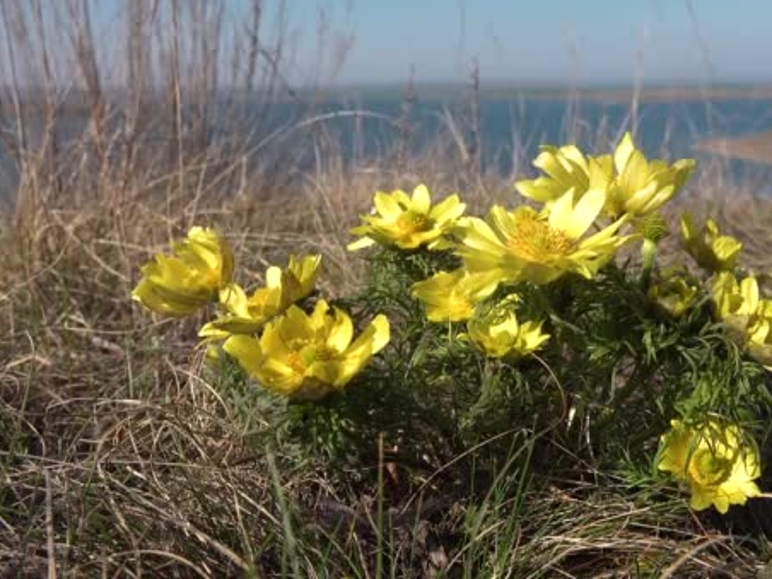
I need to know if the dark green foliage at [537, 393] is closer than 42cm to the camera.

No

